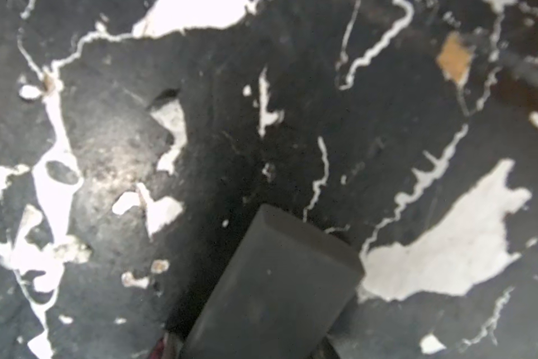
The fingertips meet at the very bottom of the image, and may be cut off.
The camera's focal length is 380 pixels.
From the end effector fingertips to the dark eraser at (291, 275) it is 3 cm.
